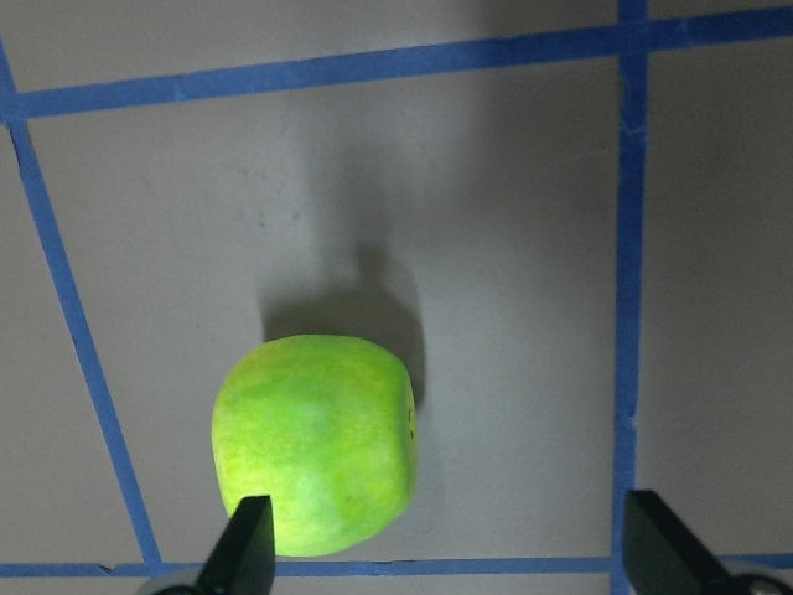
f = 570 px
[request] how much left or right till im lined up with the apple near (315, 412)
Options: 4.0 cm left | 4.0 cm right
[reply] 4.0 cm left
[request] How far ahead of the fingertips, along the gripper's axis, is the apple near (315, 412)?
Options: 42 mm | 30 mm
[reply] 30 mm
